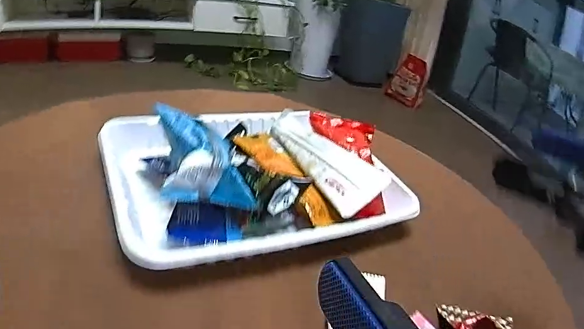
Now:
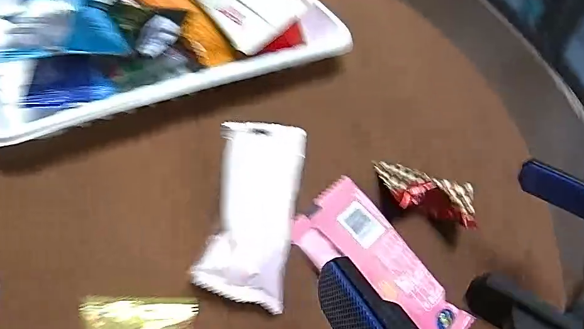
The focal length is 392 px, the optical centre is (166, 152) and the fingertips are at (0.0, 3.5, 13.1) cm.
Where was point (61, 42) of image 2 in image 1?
[209, 191]
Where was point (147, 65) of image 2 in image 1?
[266, 220]
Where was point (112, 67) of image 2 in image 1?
[244, 217]
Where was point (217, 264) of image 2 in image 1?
out of view
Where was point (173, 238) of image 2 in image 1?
out of view
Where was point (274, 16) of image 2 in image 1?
[366, 188]
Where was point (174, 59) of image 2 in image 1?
[287, 218]
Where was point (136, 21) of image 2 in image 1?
[260, 182]
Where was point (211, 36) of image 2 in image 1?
[317, 201]
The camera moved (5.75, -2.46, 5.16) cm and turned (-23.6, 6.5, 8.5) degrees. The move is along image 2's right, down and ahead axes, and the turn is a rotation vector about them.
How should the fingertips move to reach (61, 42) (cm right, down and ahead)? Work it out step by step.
In image 1: (209, 191)
Lens distortion: small
Corrected for the turn = (209, 191) rotated by (23.6, -6.5, -8.5) degrees = (158, 22)
Parallax in x = 158 - 61 = 97 px
Pixels from centre = 158 - 166 = -8 px
Depth = (focal length * move right - pixels from centre * move ahead) / parallax = (392 * 5.75 - (-8) * 5.16) / 97 = (2254 - (-41.28)) / 97 = 2295.28 / 97 = 23.7 cm
Right of the camera ≈ -6.7 cm
Down from the camera ≈ -6.9 cm
Offset = (right, down, depth) - fingertips = (-6.7, -6.9, 23.7) - (0.0, 3.5, 13.1) = (-6.7, -10.4, 10.6) cm
Between the fingers? no
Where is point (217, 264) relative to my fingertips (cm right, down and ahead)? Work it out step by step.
In image 1: out of view, so can't triangulate
Estimated depth ≈ 18.8 cm
Right of the camera ≈ 2.5 cm
Down from the camera ≈ 5.6 cm
Offset = (right, down, depth) - fingertips = (2.5, 5.6, 18.8) - (0.0, 3.5, 13.1) = (2.5, 2.1, 5.7) cm
Between the fingers? no
